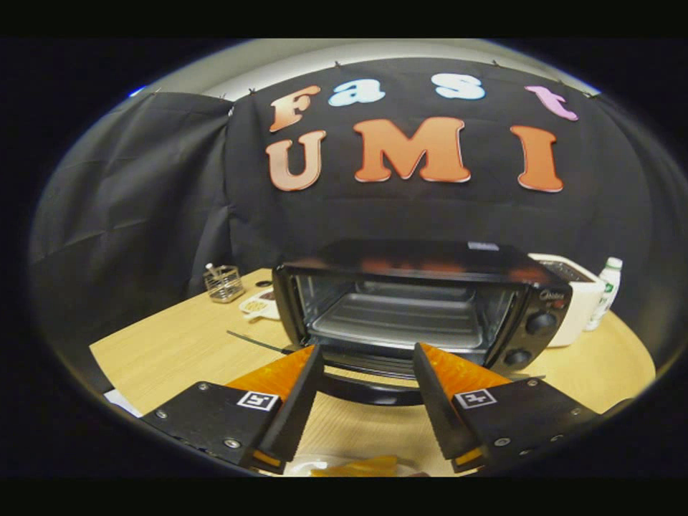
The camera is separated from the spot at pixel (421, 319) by 37.2 cm.
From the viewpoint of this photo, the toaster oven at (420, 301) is 44.1 cm away.
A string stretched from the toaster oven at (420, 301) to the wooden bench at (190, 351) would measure 49.1 cm.
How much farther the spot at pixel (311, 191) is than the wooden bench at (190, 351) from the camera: 50.6 cm.
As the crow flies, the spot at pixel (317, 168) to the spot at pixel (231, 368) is 79.5 cm.
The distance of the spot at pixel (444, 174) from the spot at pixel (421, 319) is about 55.2 cm.
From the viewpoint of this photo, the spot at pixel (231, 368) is 33.5 cm away.
